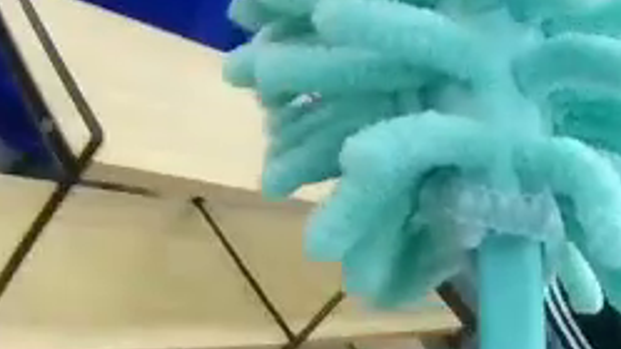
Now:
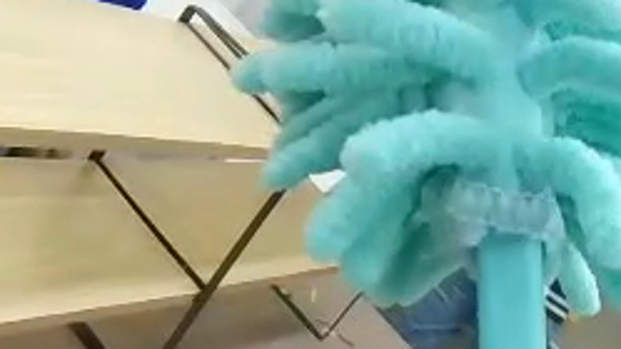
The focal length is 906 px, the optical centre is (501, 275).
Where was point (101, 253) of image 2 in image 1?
[195, 295]
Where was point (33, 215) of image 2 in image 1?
[134, 251]
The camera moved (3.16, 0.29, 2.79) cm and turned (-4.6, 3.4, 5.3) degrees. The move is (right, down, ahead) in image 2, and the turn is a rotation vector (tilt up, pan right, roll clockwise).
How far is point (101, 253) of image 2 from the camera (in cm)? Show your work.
Match in image 1: (195, 295)
Lens distortion: too large to triangulate
Estimated depth ≈ 78.0 cm
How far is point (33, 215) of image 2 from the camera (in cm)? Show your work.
Match in image 1: (134, 251)
Lens distortion: too large to triangulate
Estimated depth ≈ 74.5 cm
